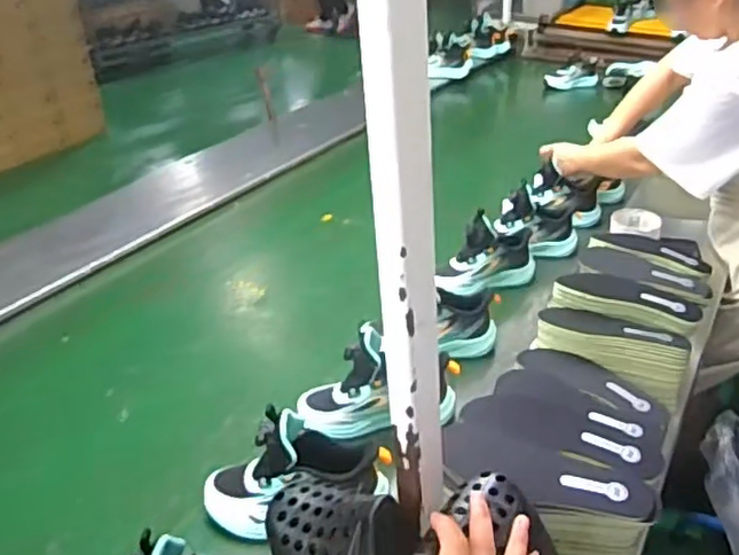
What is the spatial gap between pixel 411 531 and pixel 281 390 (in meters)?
0.481

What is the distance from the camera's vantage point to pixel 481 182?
2427 millimetres

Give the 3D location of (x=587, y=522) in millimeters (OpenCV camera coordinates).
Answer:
(197, 221, 631)

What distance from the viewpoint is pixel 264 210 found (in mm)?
1464

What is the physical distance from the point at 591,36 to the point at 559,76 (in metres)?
0.491

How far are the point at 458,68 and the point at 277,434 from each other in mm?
1753

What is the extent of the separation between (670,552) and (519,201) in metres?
0.786

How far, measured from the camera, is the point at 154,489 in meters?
0.894

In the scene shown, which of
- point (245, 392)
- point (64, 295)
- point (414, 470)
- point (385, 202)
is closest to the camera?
point (385, 202)

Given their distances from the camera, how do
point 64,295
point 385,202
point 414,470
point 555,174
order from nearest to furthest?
1. point 385,202
2. point 414,470
3. point 64,295
4. point 555,174

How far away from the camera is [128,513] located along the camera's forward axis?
85.6cm

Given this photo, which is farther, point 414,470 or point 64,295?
point 64,295

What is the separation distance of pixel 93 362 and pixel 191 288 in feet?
0.635

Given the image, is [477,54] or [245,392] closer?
[245,392]

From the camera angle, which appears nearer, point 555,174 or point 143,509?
point 143,509

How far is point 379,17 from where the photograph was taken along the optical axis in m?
0.370

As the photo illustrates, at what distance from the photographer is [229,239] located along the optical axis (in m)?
1.362

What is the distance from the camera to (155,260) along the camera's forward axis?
129.9 cm

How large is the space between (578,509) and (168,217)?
1118 millimetres

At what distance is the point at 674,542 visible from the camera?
1.410 metres

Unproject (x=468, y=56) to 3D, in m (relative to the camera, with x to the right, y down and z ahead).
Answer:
(0.323, -0.709, 2.305)

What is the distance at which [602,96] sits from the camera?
2.222m

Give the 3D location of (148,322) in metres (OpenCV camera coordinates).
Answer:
(-0.321, 0.068, 1.146)
